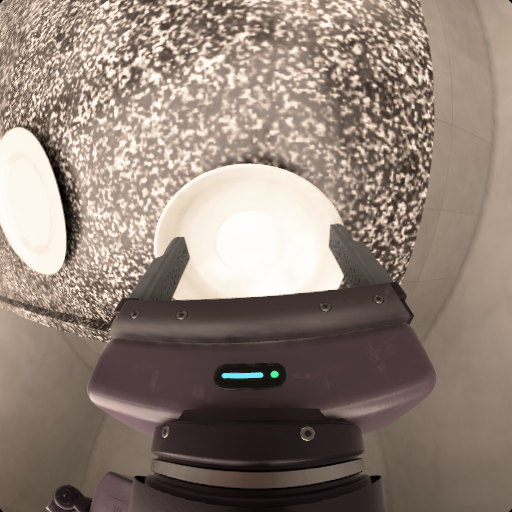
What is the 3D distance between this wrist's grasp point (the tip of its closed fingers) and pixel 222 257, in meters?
0.087

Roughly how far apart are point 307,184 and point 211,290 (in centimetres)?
16.1

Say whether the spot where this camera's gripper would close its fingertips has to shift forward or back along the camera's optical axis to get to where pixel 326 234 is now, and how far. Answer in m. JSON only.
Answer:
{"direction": "forward", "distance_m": 0.035}

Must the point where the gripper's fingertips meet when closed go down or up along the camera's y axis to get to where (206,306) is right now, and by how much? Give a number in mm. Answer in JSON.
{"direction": "down", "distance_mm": 30}

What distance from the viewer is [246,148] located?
187 millimetres

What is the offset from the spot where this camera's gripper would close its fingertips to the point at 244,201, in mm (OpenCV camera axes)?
(-12, -41, 39)

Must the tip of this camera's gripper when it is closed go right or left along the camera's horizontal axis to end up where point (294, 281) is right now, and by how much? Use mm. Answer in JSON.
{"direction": "right", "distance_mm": 43}

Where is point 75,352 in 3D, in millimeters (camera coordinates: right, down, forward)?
(-2790, 1492, 2288)

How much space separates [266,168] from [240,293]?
15.5 centimetres

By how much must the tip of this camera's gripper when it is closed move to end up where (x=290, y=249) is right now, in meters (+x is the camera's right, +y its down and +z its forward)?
(0.036, 0.004, 0.067)

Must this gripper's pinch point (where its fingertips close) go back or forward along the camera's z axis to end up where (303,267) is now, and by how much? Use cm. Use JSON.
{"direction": "forward", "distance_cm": 7.0}

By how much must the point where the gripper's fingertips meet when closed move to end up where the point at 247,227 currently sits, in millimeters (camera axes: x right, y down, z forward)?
(-10, -18, 58)

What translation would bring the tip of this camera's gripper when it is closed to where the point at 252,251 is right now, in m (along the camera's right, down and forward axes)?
(-0.005, 0.006, 0.072)

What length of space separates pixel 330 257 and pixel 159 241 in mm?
163

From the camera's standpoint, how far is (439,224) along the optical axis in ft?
3.729

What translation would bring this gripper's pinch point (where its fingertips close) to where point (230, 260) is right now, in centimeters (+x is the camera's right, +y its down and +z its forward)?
(-3.0, 1.6, 7.9)

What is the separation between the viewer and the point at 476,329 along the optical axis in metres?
1.052

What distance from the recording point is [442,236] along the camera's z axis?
1180 mm

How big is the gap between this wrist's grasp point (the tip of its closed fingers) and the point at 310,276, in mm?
97

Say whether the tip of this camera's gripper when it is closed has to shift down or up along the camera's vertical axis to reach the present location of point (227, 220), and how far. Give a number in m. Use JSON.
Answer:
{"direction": "up", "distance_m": 0.025}
